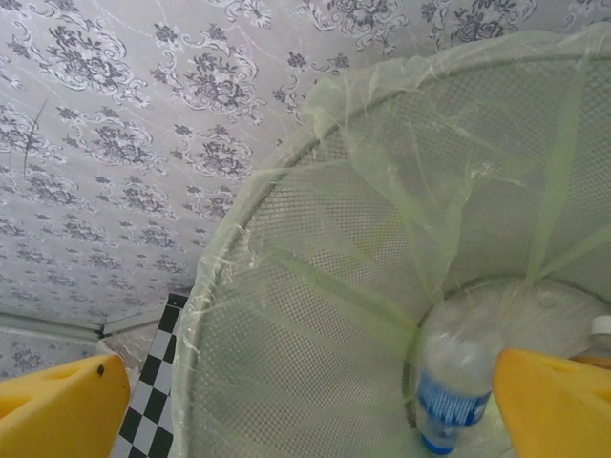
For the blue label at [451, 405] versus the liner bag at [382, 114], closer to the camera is the liner bag.
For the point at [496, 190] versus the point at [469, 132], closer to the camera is the point at [469, 132].
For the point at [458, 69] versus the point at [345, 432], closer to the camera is the point at [458, 69].
